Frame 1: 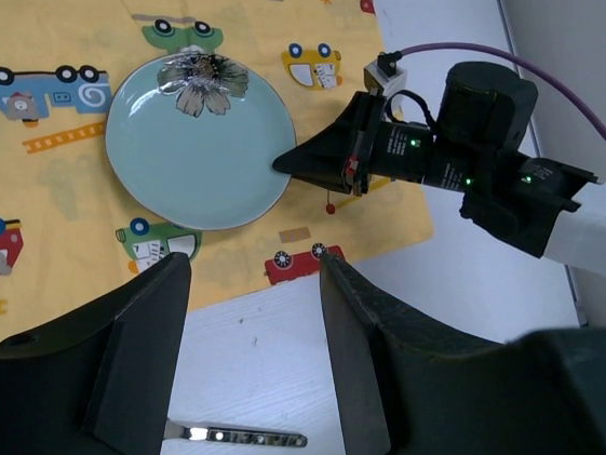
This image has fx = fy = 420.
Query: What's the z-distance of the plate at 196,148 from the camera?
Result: 45.4 cm.
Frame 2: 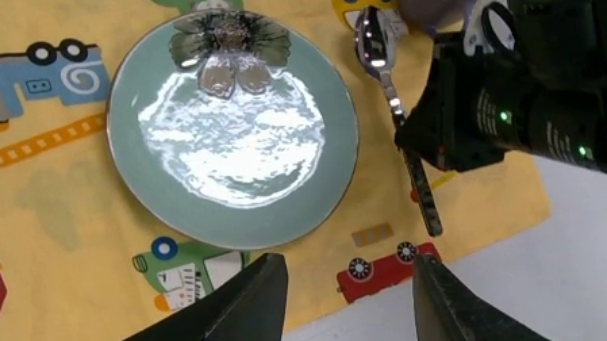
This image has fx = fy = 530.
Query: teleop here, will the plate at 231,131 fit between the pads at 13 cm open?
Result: No.
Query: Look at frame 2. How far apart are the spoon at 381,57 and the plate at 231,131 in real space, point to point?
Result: 15.0 cm.
